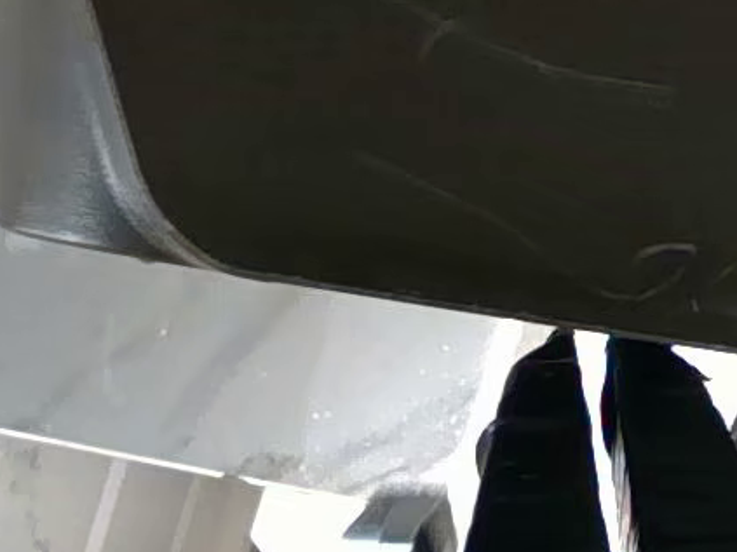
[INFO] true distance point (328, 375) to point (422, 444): 93 millimetres.
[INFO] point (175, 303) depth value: 764 millimetres.
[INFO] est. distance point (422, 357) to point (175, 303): 183 millimetres.
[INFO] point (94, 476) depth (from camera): 1367 millimetres.
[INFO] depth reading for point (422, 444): 840 millimetres.
